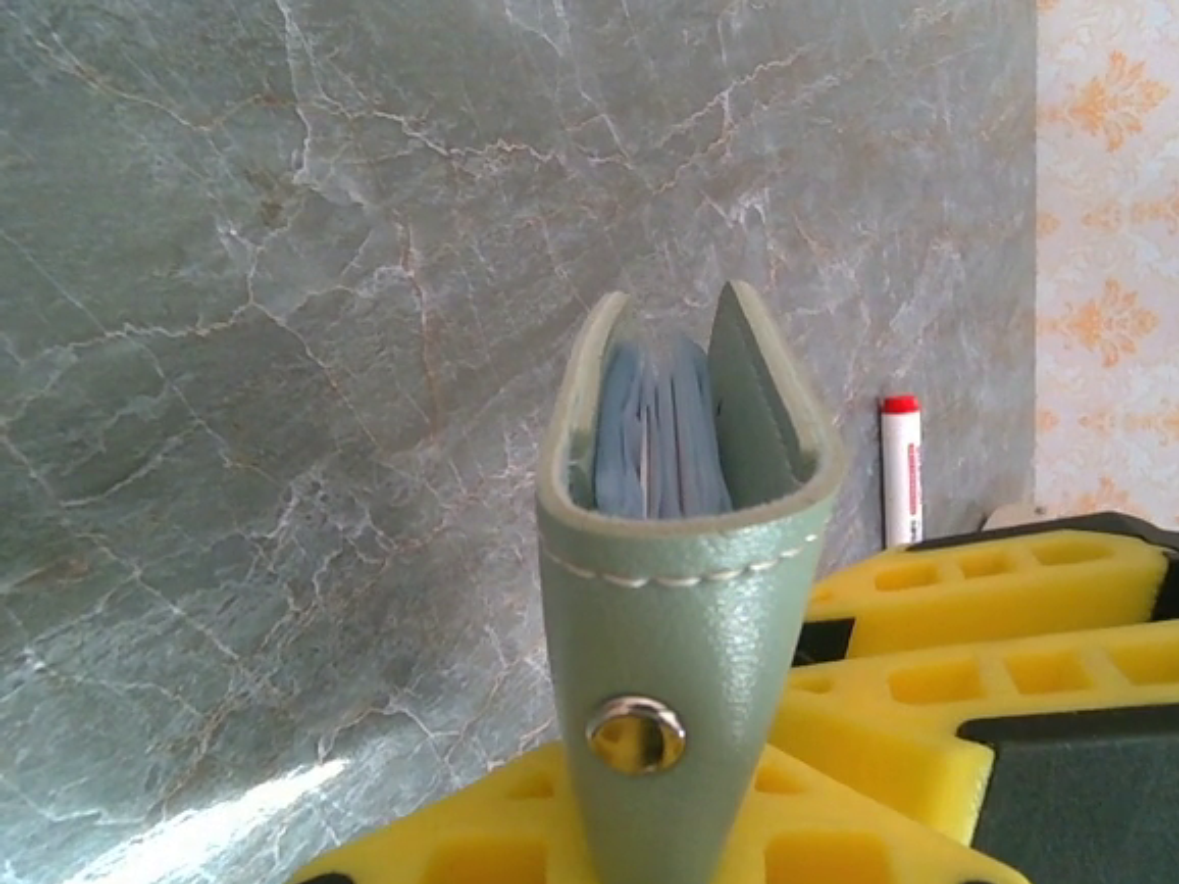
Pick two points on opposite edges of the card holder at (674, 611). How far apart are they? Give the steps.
Physical size ≈ 1.8 cm
Edge pixels: (541, 591), (791, 661)
Size in pixels = √((791 - 541)² + (661 - 591)²) = 260 px
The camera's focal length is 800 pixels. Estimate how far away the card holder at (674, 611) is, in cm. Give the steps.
Depth = focal length · physical size / size in pixels = 800 · 1.8 / 260 = 5.5 cm
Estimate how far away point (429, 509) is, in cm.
16.2
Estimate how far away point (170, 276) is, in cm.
12.2
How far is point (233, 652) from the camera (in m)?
0.133
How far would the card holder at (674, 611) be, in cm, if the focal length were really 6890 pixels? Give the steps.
Depth = focal length · physical size / size in pixels = 6890 · 1.8 / 260 = 47.7 cm
